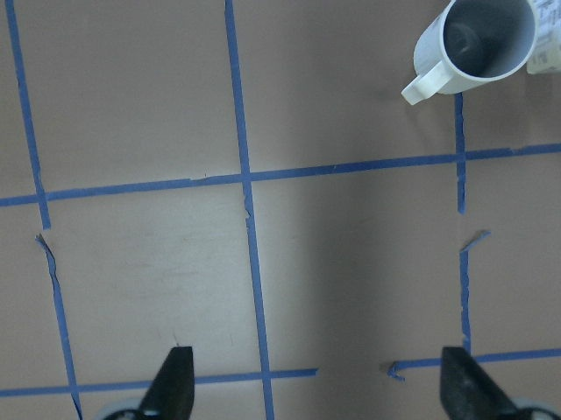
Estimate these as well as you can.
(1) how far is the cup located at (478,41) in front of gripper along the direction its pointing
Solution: Roughly 29.3 centimetres ahead of the tips.
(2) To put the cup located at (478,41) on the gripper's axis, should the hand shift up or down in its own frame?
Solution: Move up.
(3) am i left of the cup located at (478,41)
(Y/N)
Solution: Y
